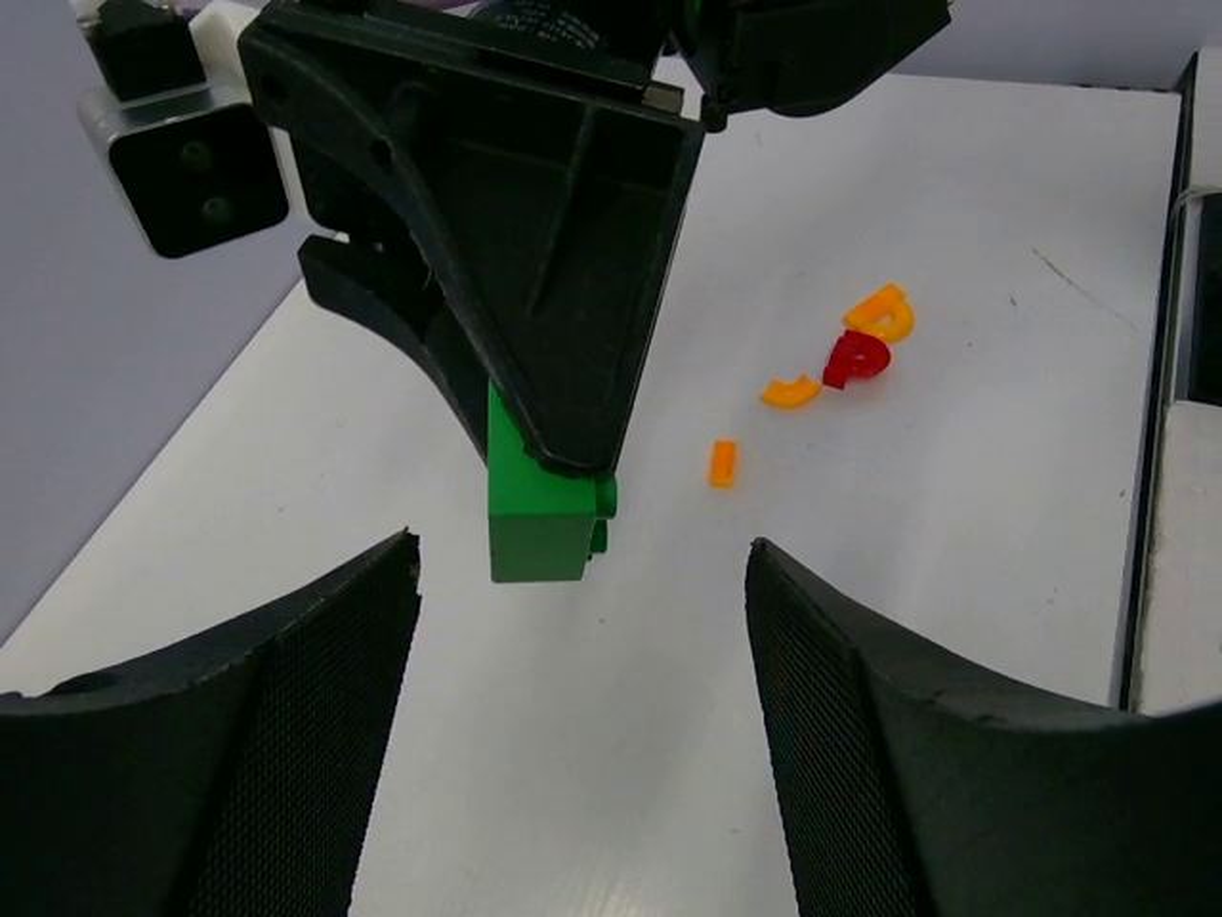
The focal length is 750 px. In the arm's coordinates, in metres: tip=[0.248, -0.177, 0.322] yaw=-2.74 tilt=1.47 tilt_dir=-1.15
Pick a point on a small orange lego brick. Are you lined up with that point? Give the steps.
Small orange lego brick: pixel (787, 396)
Going straight down, the gripper lands at: (578, 552)
Offset right in the picture ≈ 0.074 m
Offset up in the picture ≈ 0.271 m
Picture right, in the arm's axes = (cos(yaw), sin(yaw)) = (cos(-2.74), sin(-2.74)) = (-0.920, -0.391)
Picture up, in the arm's axes = (-sin(yaw), cos(yaw)) = (0.391, -0.920)
Move = offset right * picture right + offset up * picture up = 0.074 * (-0.920, -0.391) + 0.271 * (0.391, -0.920) = (0.038, -0.278) m
New position = tip + move = (0.248, -0.177) + (0.038, -0.278) = (0.286, -0.455) m
Length of the move = sqrt(0.038^2 + (-0.278)^2) = 0.281 m
Lined up (within 0.02 m)? 0.281 >= 0.02, so no
